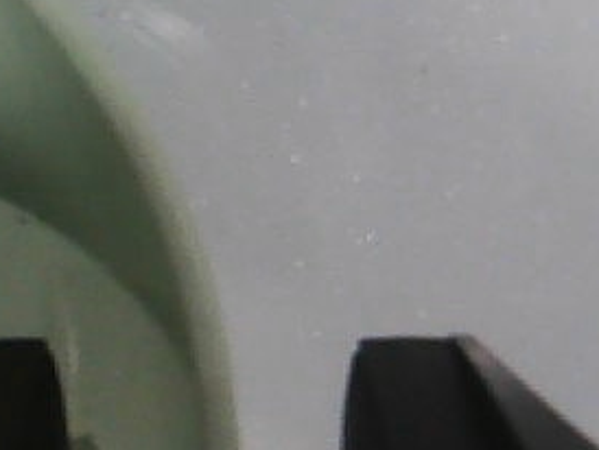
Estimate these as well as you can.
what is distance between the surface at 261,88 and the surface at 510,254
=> 41 mm.
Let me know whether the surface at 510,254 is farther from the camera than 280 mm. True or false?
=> False.
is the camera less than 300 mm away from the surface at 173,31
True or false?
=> True.
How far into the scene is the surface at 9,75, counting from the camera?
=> 133 mm.
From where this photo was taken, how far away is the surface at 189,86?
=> 154 mm.
